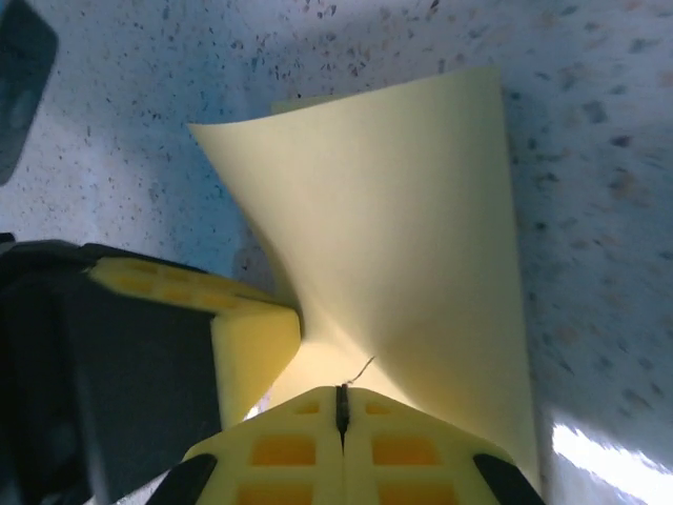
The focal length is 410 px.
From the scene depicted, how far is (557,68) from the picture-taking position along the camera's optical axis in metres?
0.085

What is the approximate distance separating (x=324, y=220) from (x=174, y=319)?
5.0 centimetres

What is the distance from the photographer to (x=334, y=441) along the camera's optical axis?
0.067 meters

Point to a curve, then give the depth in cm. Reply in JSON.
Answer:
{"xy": [410, 230], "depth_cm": 10.5}

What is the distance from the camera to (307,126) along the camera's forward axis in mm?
120

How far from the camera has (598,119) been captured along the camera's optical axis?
0.268 feet

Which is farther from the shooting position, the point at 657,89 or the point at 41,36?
the point at 41,36

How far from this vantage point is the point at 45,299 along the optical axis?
94mm

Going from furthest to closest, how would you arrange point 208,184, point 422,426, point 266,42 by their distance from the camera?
point 208,184, point 266,42, point 422,426

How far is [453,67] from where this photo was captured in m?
0.097

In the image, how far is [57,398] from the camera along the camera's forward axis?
9.7 cm

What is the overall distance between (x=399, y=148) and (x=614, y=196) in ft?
0.157

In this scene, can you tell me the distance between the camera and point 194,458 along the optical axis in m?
0.062

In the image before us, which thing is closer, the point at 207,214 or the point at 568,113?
the point at 568,113

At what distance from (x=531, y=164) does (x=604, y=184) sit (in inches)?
0.58

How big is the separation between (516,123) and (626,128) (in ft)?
0.068

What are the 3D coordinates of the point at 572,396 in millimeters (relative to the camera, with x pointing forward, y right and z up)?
(93, 54, -32)

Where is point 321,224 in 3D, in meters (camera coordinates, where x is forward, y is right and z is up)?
(0.125, -0.005, 0.010)
